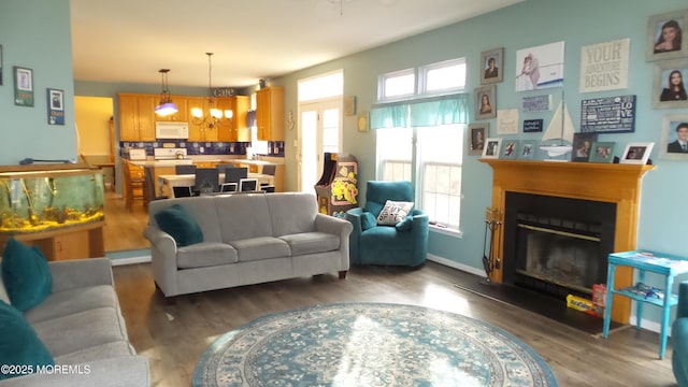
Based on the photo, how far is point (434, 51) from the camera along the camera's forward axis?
5832mm

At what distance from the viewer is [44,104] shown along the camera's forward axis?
4578 millimetres

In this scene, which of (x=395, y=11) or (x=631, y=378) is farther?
(x=395, y=11)

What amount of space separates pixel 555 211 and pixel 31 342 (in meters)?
4.21

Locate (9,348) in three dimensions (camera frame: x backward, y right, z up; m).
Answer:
(-1.73, -1.25, -0.58)

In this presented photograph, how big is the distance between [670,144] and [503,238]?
179 centimetres

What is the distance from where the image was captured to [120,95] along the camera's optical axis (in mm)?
10906

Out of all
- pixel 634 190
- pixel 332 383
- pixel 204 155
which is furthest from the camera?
pixel 204 155

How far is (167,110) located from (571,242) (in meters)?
7.89

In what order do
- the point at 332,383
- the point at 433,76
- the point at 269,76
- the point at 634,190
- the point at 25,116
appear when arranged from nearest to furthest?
the point at 332,383, the point at 634,190, the point at 25,116, the point at 433,76, the point at 269,76

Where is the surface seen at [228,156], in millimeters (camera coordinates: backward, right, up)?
(-12461, -3114, 999)

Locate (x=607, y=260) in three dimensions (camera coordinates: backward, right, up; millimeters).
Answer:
(-3957, 2258, -575)

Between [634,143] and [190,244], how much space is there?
4.05 meters

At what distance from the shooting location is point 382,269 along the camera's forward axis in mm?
5551

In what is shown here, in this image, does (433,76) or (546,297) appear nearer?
(546,297)

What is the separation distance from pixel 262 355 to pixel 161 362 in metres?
0.69

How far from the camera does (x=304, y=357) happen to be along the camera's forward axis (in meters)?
3.22

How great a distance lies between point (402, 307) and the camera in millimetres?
4195

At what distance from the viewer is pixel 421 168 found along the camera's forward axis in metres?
6.22

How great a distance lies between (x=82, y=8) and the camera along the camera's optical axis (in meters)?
5.02

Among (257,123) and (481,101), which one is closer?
(481,101)

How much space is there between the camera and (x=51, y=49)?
459 cm

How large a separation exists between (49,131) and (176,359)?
2.87m
